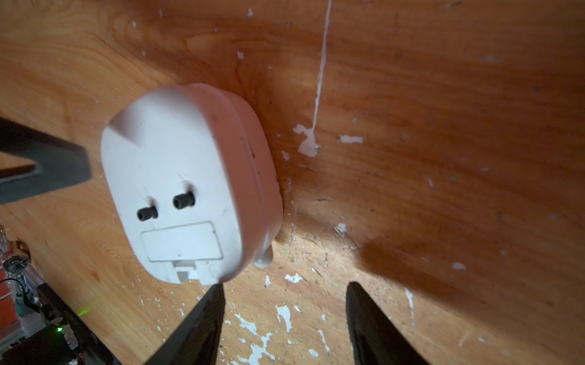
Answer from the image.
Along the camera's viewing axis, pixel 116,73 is 15.7 centimetres out.
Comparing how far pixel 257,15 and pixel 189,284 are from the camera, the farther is pixel 189,284.
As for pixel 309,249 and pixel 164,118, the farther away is pixel 309,249.
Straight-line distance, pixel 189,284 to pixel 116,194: 9.7 centimetres.
